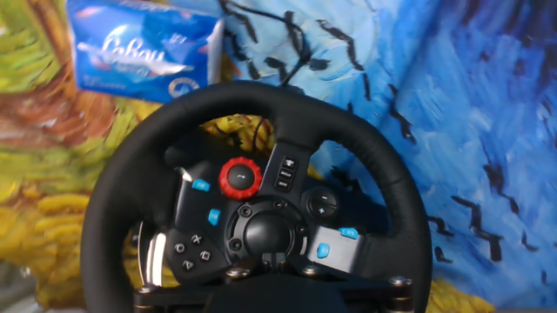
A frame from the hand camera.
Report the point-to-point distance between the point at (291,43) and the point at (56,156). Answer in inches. Approximately 13 inches
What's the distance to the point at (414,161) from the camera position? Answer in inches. Approximately 19 inches
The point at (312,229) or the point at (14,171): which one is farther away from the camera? The point at (14,171)
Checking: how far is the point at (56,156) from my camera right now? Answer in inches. Approximately 20 inches
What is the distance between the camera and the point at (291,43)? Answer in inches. Approximately 17 inches
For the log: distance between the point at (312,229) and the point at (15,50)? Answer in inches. Approximately 15 inches
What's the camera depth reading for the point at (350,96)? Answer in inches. Approximately 17 inches
